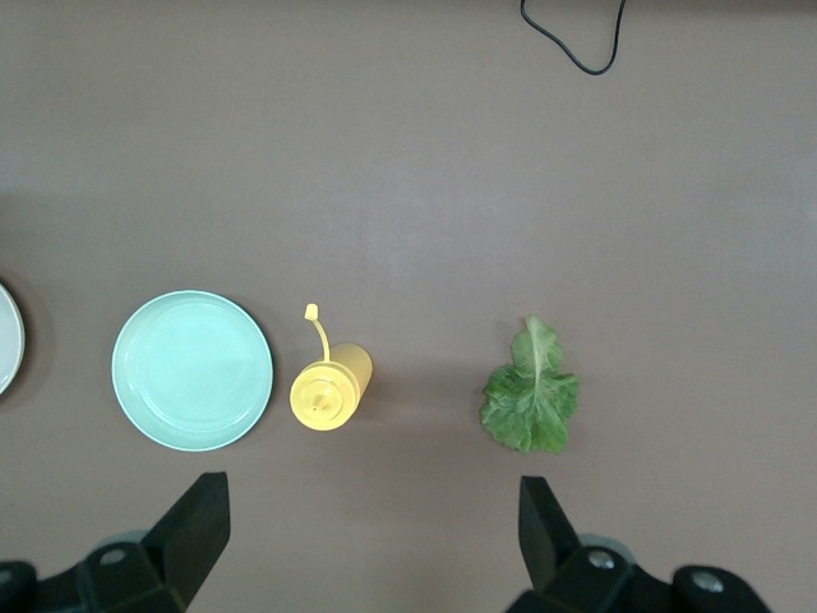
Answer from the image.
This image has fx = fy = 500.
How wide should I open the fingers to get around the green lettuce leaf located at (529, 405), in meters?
0.108 meters

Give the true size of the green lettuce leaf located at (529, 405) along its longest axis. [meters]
0.155 meters

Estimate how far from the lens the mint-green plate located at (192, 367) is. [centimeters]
61.6 centimeters

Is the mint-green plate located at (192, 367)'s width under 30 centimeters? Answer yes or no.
yes

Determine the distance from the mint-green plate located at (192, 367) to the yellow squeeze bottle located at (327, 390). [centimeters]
26.0 centimeters

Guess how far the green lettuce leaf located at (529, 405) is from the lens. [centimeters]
60.9 centimeters

